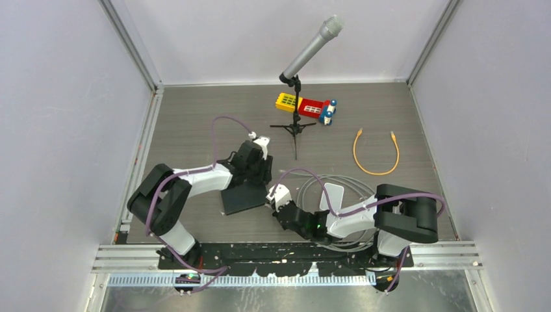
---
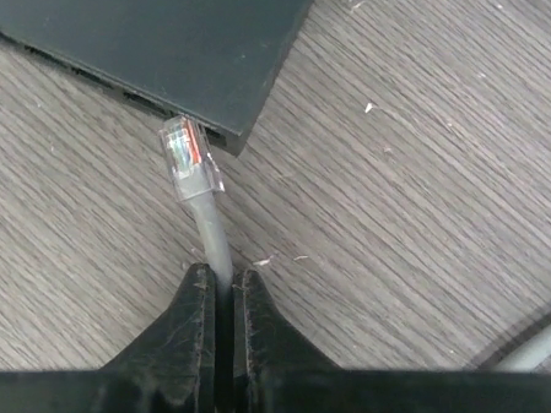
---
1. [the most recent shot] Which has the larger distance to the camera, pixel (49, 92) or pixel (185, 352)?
pixel (49, 92)
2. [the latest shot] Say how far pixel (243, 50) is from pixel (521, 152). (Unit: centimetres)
about 8.8 cm
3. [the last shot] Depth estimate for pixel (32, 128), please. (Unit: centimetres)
about 15.2 cm
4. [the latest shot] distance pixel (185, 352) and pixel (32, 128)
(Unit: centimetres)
about 9.9 cm
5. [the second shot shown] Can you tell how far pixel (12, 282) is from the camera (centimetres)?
about 14.5 cm
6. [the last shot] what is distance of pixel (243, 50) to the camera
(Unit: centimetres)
about 15.1 cm
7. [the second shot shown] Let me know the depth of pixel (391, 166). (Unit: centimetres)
about 16.0 cm
